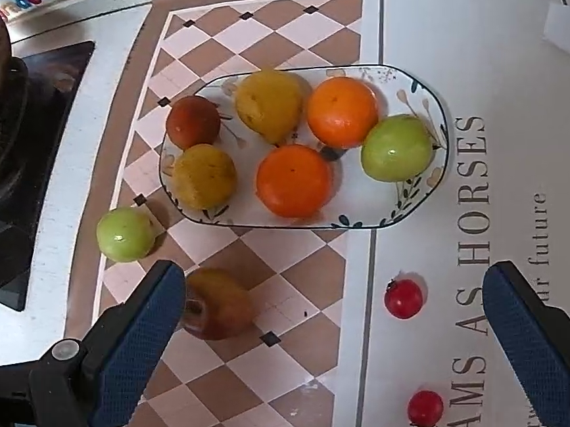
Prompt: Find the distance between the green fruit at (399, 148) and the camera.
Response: Approx. 32.1 cm

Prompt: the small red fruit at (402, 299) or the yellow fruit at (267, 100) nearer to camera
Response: The small red fruit

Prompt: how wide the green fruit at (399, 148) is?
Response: Approx. 5.9 cm

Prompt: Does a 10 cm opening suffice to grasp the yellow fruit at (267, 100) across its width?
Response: Yes

